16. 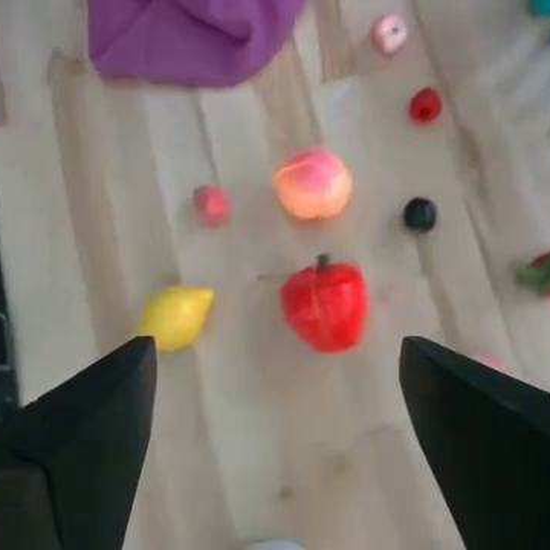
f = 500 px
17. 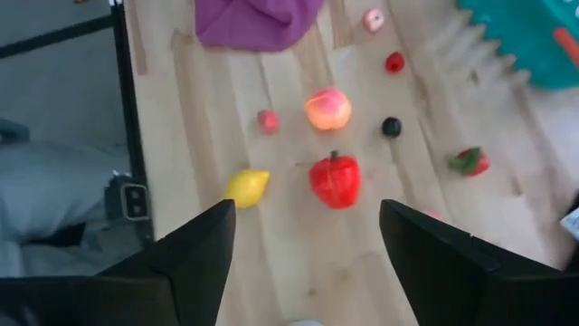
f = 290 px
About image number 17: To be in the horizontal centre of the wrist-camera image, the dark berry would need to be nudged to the left.
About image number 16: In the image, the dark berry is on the right.
